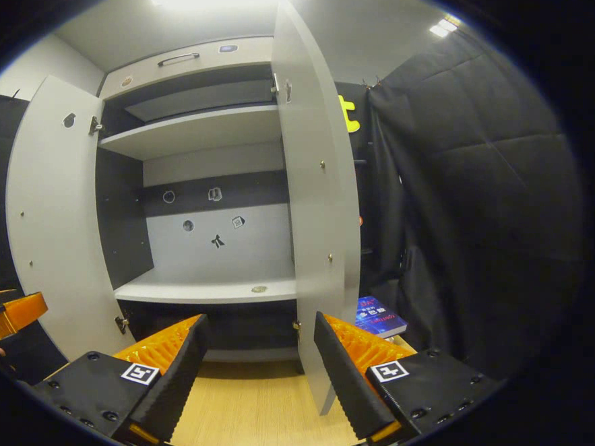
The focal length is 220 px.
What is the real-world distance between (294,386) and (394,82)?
1561mm

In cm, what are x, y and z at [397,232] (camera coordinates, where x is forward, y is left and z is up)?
(99.6, -49.8, -4.8)

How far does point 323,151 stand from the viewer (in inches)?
7.40

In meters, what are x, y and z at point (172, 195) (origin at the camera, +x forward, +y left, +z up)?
(0.613, 0.399, 0.104)

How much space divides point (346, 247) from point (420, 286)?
95.0 centimetres

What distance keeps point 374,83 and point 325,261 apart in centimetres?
142.3

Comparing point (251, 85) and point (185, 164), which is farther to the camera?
point (185, 164)

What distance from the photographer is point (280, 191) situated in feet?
2.16

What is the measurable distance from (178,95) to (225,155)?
0.27 metres

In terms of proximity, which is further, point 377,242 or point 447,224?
point 377,242

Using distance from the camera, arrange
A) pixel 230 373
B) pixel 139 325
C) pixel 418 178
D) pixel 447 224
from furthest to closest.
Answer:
pixel 418 178 → pixel 447 224 → pixel 230 373 → pixel 139 325

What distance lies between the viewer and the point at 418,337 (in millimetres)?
800

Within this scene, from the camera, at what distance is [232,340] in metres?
0.57

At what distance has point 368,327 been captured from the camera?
56.1 cm

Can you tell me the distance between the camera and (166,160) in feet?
1.94

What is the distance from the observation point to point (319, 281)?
10.02 inches

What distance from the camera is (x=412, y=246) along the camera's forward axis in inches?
37.70

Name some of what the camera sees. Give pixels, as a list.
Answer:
- floor (259, 411)
